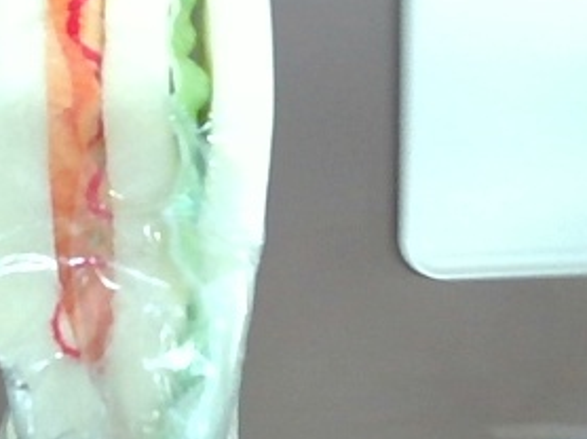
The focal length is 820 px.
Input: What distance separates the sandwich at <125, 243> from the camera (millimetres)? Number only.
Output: 124
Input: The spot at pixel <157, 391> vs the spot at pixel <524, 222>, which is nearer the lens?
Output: spot at pixel <157, 391>
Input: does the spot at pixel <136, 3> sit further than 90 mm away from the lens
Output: Yes.
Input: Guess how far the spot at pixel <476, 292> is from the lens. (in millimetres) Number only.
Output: 674
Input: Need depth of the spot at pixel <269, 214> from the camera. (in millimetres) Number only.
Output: 637
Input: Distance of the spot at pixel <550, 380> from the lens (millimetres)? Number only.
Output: 705
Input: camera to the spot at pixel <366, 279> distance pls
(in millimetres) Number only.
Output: 662
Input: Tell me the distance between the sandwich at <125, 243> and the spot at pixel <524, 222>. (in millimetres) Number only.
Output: 570
